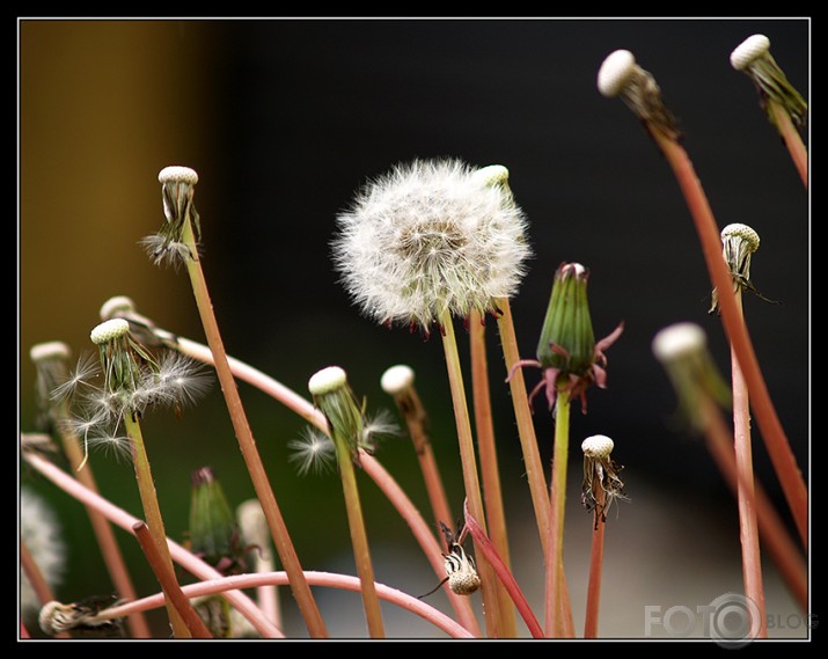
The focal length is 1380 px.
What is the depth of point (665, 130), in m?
0.264
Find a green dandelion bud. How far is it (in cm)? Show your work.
Pixel: (570, 339)
Opposite edges: (572, 263), (581, 408)
Apparent size = √((581 − 572)² + (408 − 263)²) = 145 px
Actual size ≈ 2.8 cm
Distance = focal length × actual size ÷ apparent size = 1380 × 2.8 ÷ 145 = 26.6 cm
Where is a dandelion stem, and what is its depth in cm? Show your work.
Pixel: (248, 446)
Opposite edges: (185, 224), (317, 637)
Apparent size = √((317 − 185)² + (637 − 224)²) = 434 px
Actual size ≈ 9.5 cm
Distance = focal length × actual size ÷ apparent size = 1380 × 9.5 ÷ 434 = 30.2 cm
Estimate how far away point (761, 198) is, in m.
0.451
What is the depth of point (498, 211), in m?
0.312
